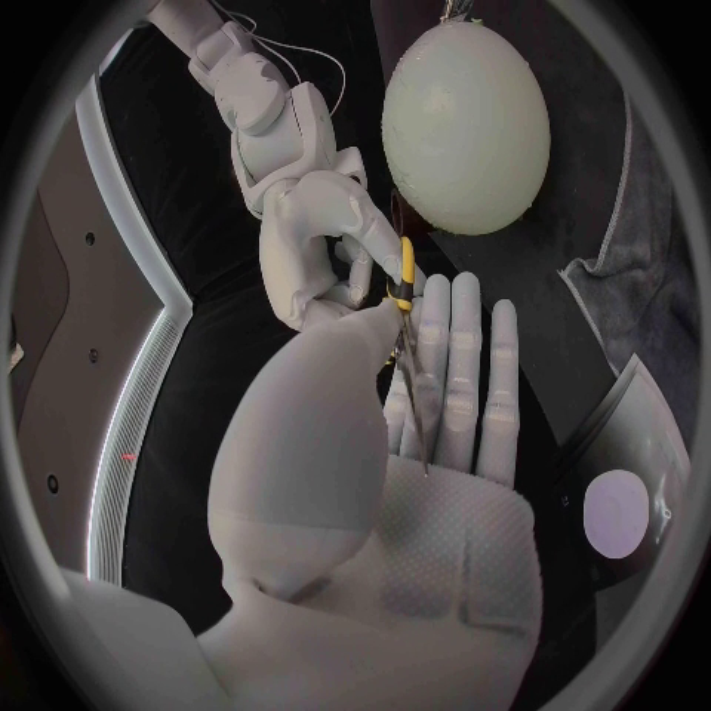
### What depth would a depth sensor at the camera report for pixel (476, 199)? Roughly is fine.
Estimated at 13 cm.

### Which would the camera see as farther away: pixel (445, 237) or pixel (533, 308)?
The farther one is pixel (445, 237).

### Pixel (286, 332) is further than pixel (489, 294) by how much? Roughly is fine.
Just about 54 cm.

